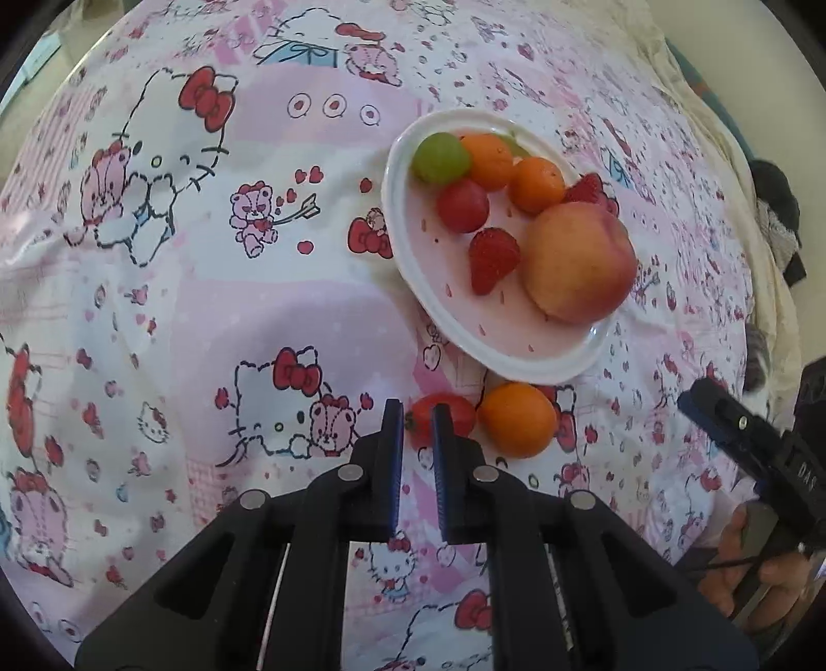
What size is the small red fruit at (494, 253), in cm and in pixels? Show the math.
Physical size ≈ 3.3 cm
Edges: (492, 227), (497, 283)
Apparent size = √((497 - 492)² + (283 - 227)²) = 56 px
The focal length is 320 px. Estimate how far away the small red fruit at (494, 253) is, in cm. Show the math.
Depth = focal length · physical size / apparent size = 320 · 3.3 / 56 = 18.9 cm
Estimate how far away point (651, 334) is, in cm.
24.7
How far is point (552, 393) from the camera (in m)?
0.196
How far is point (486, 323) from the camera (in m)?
0.189
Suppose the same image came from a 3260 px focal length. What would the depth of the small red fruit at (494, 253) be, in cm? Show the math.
Depth = focal length · physical size / apparent size = 3260 · 3.3 / 56 = 192.1 cm
